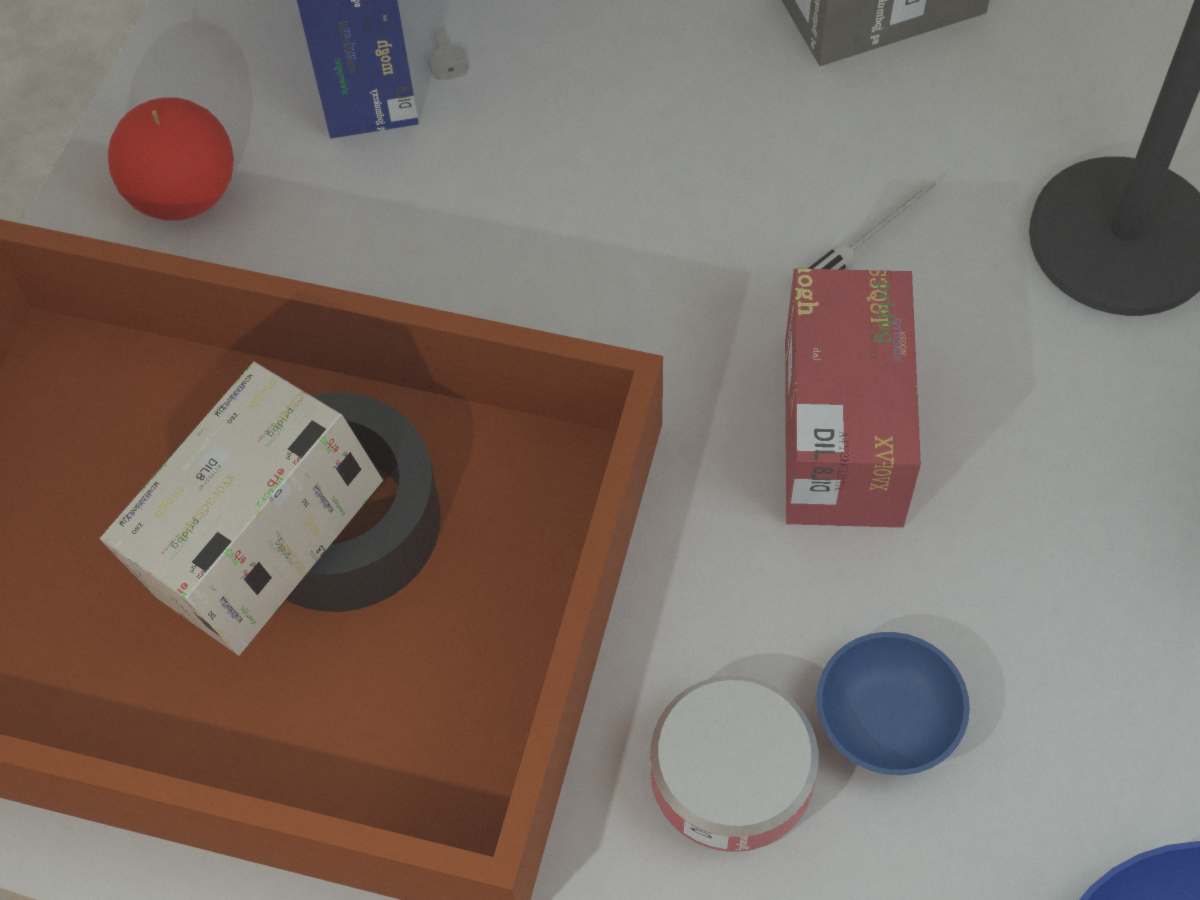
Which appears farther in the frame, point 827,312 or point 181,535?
point 827,312

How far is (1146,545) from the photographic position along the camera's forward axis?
100.9cm

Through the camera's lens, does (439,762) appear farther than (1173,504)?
No

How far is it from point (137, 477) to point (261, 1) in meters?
0.36

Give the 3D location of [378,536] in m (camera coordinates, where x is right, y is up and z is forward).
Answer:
(-0.117, -0.046, 0.966)

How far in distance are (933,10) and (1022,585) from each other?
0.40 metres

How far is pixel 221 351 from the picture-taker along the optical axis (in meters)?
1.08

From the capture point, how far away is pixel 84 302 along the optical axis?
1.08 meters

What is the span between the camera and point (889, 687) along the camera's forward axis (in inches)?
38.13

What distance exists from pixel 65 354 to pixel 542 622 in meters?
0.34

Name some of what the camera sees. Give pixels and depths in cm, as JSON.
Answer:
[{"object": "can", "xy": [733, 763], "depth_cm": 91.8}, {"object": "bowl", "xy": [893, 703], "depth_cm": 96.4}]

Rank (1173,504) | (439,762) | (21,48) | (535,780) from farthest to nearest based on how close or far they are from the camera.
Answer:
(21,48) > (1173,504) > (439,762) > (535,780)

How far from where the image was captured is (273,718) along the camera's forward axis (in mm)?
969

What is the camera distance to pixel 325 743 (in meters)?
0.96

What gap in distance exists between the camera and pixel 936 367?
106.8 centimetres

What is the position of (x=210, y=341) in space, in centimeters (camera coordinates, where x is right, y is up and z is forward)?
(-23.0, 6.4, 107.9)

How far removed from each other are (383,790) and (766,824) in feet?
0.66

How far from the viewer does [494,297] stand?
109.9 cm
